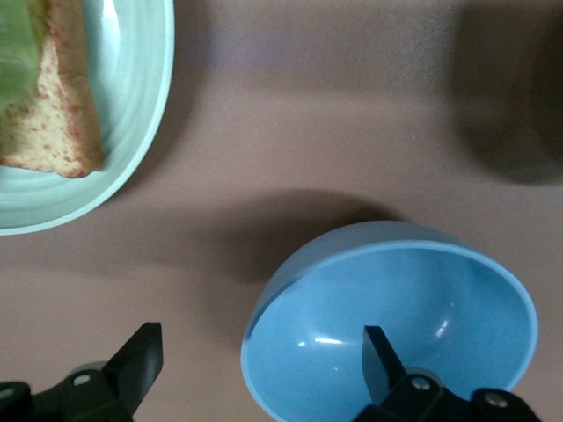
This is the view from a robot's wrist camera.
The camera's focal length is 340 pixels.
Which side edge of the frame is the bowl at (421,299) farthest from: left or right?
left
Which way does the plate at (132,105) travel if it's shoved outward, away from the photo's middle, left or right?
left
